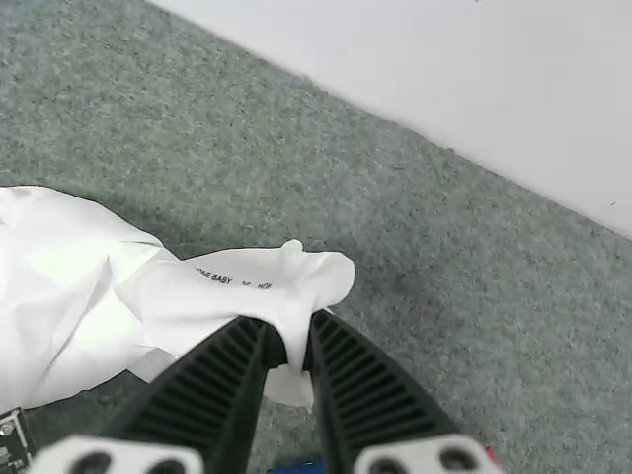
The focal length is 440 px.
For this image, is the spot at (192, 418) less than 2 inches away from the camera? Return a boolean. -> False
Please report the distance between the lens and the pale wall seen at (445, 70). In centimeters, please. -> 33.3 centimeters, roughly.
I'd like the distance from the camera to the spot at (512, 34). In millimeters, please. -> Close to 291 millimeters.
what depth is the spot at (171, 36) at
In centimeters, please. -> That's 34.7 centimeters.
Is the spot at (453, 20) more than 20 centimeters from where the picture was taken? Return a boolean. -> True
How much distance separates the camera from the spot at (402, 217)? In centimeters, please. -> It's roughly 36.7 centimeters from the lens.
